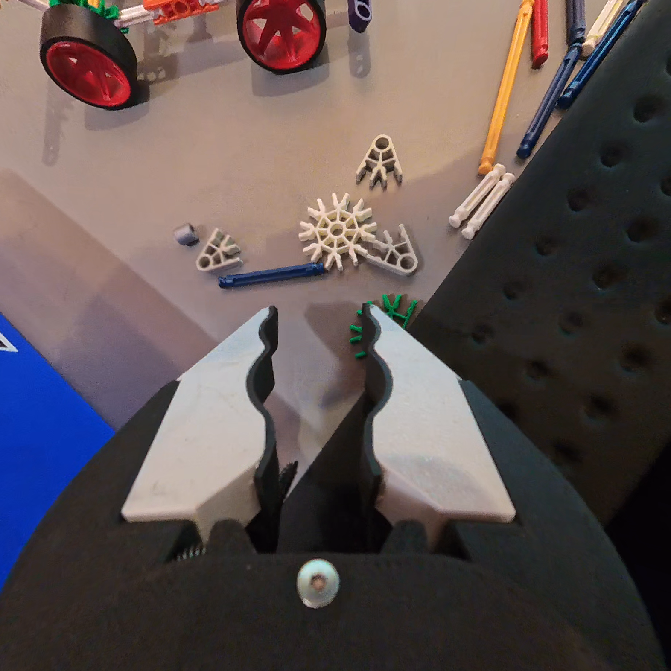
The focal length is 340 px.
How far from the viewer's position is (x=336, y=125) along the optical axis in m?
0.18

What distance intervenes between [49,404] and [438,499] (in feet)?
0.58

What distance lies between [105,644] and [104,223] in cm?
21.4

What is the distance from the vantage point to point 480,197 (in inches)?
6.40

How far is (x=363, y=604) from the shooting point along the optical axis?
1.82 inches

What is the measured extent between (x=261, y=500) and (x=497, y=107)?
19.4cm

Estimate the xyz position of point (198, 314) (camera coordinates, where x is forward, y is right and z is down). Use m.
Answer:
(0.180, -0.073, -0.011)

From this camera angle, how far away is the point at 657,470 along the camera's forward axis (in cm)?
13.0

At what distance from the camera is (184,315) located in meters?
0.18

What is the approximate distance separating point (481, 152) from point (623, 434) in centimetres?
13.5

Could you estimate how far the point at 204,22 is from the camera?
0.672ft

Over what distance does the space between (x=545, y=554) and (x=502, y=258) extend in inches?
4.54

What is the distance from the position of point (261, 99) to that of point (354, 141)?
0.199 feet

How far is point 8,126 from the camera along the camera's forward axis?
0.22m

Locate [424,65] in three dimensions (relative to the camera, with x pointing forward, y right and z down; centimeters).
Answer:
(18.1, 4.4, -13.7)

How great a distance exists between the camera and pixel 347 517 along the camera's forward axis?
0.450 feet

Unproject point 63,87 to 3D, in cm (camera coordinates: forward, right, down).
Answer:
(18.6, -15.0, -13.6)

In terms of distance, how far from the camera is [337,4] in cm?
19.3
